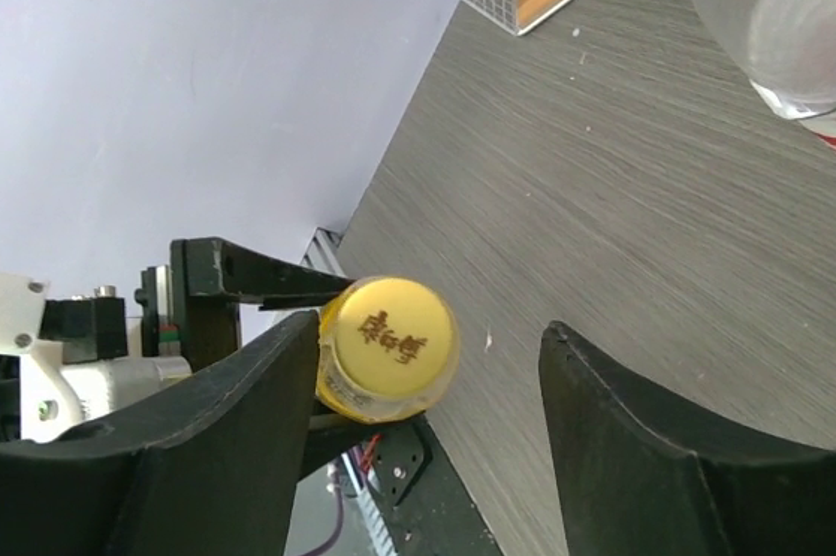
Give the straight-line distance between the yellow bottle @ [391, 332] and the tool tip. 1.0 cm
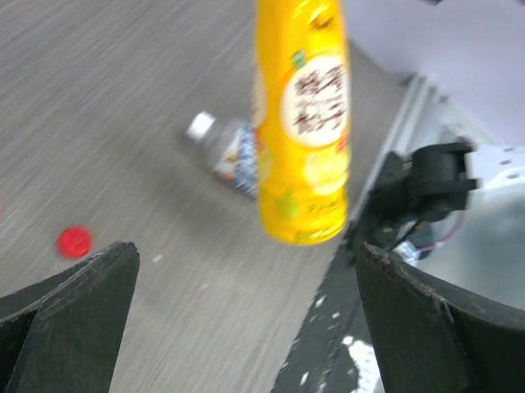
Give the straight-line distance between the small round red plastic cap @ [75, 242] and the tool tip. 28.5 cm
